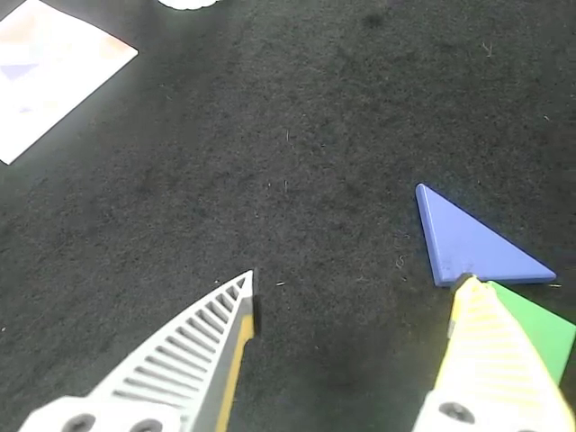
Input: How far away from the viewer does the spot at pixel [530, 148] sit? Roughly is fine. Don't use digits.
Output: twenty centimetres
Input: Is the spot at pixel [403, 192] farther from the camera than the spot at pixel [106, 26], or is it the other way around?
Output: the spot at pixel [106, 26]
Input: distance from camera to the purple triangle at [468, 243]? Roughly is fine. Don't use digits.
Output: seventeen centimetres
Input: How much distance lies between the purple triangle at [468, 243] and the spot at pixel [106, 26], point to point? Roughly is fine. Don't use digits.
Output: twenty-four centimetres
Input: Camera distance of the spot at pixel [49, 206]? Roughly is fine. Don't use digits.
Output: nineteen centimetres
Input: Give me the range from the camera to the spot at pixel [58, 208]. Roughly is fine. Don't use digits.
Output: nineteen centimetres
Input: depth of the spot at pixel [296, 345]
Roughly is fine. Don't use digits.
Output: sixteen centimetres
